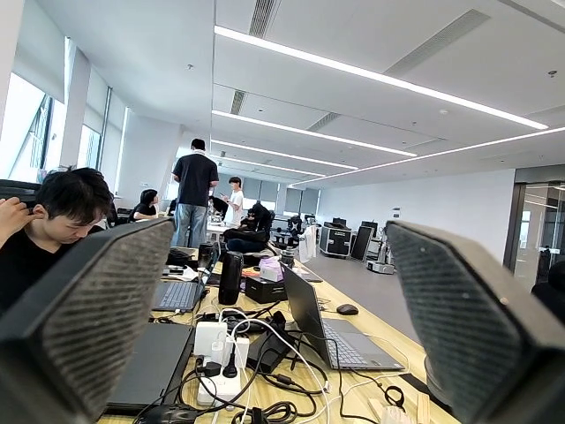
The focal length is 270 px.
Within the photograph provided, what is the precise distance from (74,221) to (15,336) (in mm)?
1071

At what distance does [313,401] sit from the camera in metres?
0.623

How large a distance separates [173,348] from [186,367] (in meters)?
0.078

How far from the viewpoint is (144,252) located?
0.248 feet

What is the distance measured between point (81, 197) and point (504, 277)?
110.7 cm

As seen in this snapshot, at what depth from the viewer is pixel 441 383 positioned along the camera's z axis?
6.6 cm

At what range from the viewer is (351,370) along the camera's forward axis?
2.510ft

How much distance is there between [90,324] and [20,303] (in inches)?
0.50

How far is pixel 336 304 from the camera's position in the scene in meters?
1.380

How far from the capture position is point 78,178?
0.912 m

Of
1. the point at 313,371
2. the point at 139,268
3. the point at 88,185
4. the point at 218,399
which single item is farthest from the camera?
the point at 88,185

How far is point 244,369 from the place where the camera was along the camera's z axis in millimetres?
658

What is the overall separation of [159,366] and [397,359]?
711 millimetres

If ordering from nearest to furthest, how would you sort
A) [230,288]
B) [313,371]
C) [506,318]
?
[506,318] < [313,371] < [230,288]

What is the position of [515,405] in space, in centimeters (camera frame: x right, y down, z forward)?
(4.3, 3.4, 4.8)

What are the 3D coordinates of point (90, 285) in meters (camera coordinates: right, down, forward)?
(-0.040, 0.014, 0.057)

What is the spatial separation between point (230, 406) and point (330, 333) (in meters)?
0.505

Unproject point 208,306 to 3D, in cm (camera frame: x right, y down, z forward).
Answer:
(-29.5, 36.3, 109.6)

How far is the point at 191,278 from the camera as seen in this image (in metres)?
1.420

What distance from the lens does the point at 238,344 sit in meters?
0.664

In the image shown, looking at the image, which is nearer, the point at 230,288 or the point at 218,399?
the point at 218,399

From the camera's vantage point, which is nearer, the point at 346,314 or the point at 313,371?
the point at 313,371
